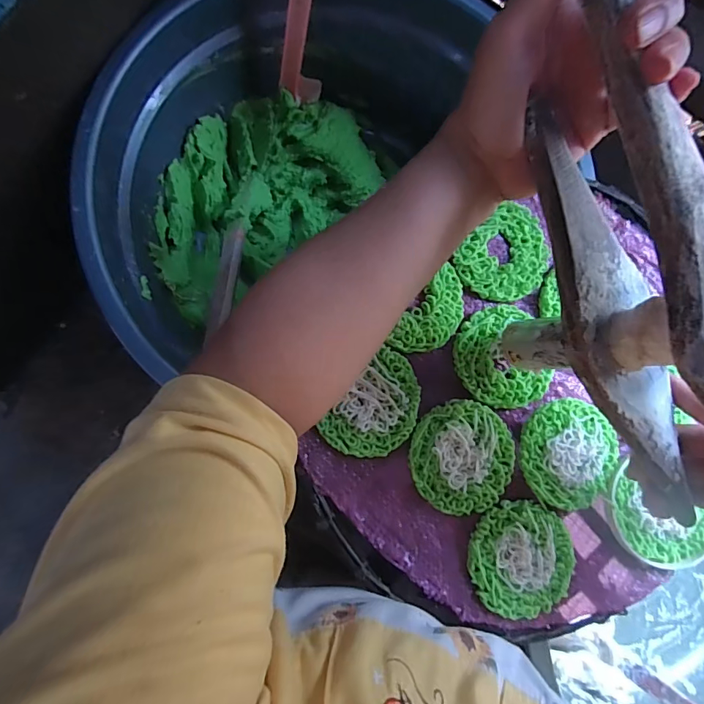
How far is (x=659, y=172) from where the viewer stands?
0.180 metres

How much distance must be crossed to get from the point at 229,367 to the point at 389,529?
0.181 m

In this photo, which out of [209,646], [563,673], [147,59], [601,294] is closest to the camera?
[209,646]

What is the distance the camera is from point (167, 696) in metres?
0.124

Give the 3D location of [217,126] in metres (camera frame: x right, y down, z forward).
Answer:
(-0.137, -0.232, 0.440)

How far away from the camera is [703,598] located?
0.506 m

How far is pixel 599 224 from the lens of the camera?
9.10 inches

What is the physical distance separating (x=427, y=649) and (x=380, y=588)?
0.199ft

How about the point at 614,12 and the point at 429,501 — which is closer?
the point at 614,12

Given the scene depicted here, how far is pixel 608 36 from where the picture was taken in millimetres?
176

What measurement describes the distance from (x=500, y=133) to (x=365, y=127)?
32.8 centimetres

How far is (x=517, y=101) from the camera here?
0.677 ft

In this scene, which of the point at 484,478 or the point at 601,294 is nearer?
the point at 601,294

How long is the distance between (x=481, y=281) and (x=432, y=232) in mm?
121

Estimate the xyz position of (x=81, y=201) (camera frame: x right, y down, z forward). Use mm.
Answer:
(-197, -110, 315)

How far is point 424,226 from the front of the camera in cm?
21.9

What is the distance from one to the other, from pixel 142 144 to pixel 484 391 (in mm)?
353

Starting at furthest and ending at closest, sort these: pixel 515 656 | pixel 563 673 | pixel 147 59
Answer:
1. pixel 563 673
2. pixel 147 59
3. pixel 515 656

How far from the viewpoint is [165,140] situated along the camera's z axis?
0.399m

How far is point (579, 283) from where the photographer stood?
22.5 centimetres

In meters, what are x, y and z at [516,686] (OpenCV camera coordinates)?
(0.103, 0.210, 0.268)

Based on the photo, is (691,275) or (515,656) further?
(515,656)

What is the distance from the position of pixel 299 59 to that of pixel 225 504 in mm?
408
